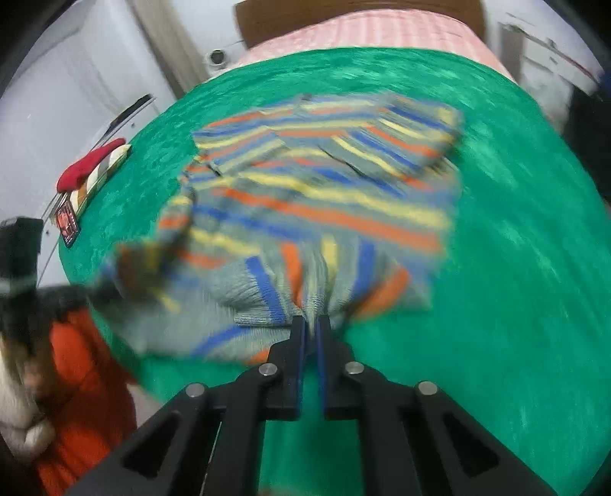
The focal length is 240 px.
Input: What's the camera depth reading for the spot at (325, 190)? [inches] Format: JSON
Output: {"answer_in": 7.5}
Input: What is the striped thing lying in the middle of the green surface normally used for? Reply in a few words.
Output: Wearing on the upper body
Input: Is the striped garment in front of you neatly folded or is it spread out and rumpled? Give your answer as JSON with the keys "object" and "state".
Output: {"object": "striped garment", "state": "spread out and rumpled"}
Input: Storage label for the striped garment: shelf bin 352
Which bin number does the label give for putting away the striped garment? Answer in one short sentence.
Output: The striped garment goes in shelf bin 352.
Input: Could you check if the point at (432, 134) is closer to the camera than 19 inches? Format: JSON
Output: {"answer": true}
Input: For the point at (140, 279) and the point at (160, 350), which is farther from the camera? Format: JSON
Output: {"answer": "point at (140, 279)"}
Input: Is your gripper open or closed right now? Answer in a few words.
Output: Nearly closed, with a slight gap
